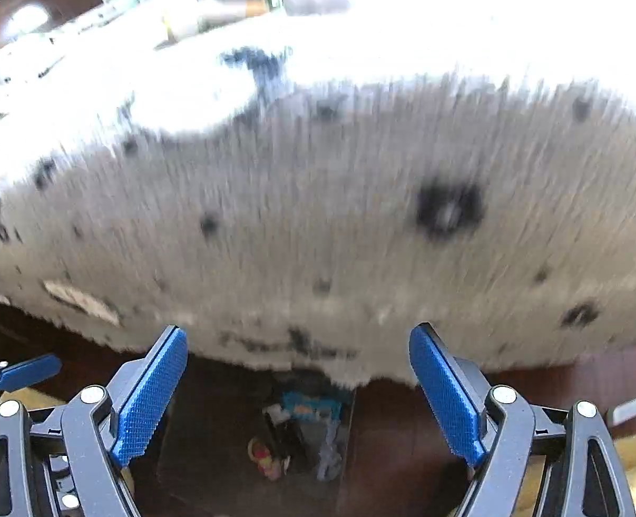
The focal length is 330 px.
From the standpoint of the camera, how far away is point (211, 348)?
26.1 cm

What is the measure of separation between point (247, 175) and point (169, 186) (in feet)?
0.136

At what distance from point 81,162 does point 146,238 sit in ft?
0.230

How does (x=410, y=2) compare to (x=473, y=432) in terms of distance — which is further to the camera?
(x=410, y=2)

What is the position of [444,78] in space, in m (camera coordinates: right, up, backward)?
(0.052, 0.071, -0.109)

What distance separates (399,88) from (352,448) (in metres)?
0.484

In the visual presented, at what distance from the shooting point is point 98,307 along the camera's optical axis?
23.2cm

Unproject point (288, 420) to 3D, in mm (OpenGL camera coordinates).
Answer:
(-44, -260, -474)

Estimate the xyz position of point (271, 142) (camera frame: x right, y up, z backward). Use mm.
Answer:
(-19, 47, -124)

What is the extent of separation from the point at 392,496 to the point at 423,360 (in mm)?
437

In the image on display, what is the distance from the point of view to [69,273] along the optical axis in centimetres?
19.4

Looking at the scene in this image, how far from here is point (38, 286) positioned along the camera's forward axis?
0.759 ft

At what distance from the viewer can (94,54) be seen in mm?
429

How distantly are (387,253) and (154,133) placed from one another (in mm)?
126

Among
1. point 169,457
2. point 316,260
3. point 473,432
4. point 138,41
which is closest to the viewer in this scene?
point 473,432

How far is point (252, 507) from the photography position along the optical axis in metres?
0.400

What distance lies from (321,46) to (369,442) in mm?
500

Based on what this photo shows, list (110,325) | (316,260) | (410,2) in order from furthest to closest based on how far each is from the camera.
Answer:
(110,325), (410,2), (316,260)

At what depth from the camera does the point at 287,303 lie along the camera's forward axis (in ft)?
0.558

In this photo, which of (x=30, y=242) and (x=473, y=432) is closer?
(x=473, y=432)

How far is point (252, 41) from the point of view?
0.505ft

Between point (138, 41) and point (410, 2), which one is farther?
point (138, 41)

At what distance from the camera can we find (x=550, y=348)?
17.1 cm
